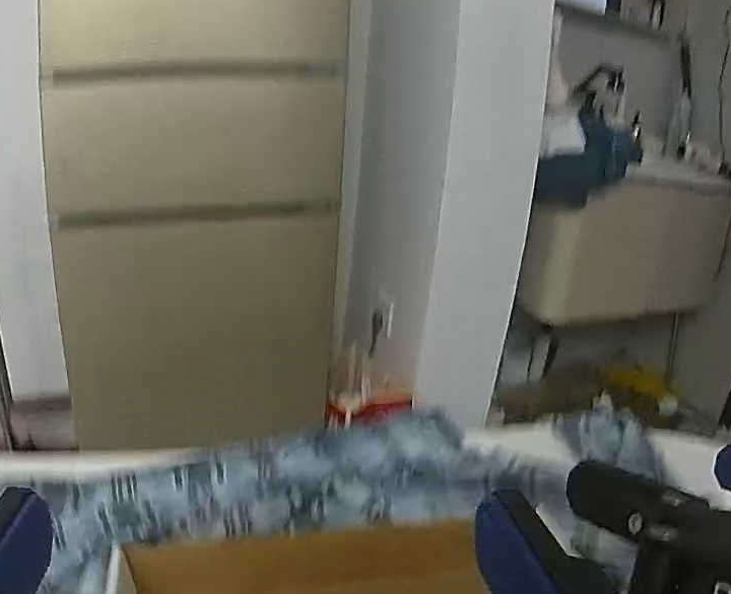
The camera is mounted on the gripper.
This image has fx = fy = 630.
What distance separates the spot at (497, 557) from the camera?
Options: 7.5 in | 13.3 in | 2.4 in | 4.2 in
4.2 in
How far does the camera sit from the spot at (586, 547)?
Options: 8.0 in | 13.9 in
13.9 in
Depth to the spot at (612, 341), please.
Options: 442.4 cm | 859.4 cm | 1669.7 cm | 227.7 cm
227.7 cm
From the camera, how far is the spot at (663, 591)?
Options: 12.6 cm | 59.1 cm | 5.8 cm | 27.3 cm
12.6 cm
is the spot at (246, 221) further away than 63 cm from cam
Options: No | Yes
Yes
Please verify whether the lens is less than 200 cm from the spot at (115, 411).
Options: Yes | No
Yes
